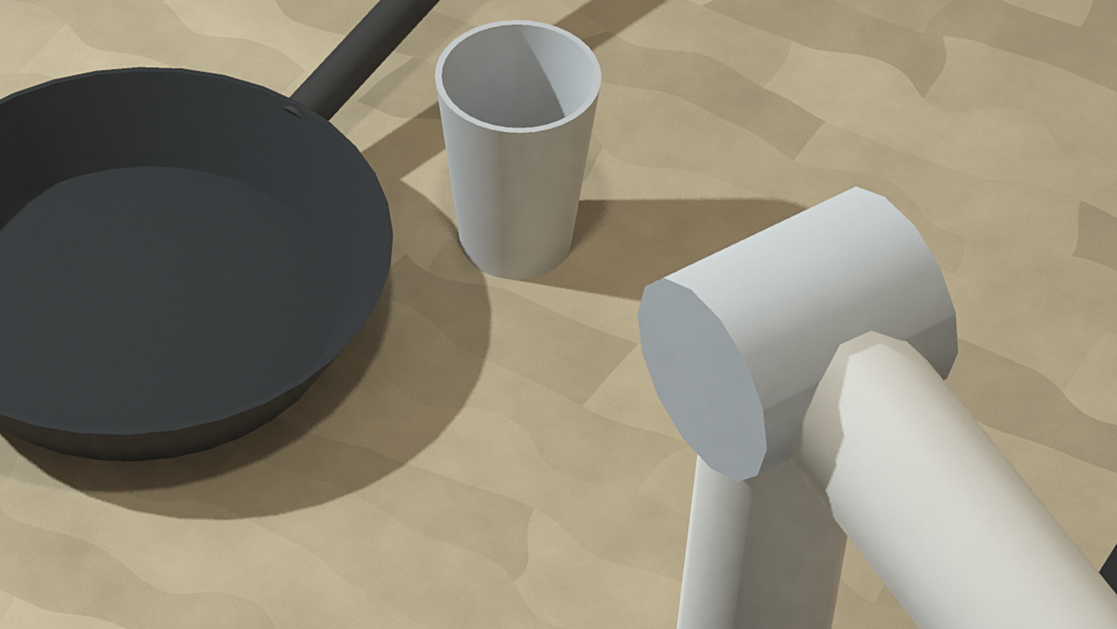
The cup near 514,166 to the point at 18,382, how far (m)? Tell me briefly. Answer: I'd say 0.25 m.
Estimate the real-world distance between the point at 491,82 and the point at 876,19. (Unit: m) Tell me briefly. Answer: ~0.25 m
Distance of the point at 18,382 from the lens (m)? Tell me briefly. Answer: Close to 1.64 m.
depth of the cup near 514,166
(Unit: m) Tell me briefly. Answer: 1.63 m, roughly.
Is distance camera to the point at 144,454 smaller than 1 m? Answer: No.
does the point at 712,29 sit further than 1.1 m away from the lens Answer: Yes.
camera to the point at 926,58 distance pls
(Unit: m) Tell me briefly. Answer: About 1.81 m from the camera.
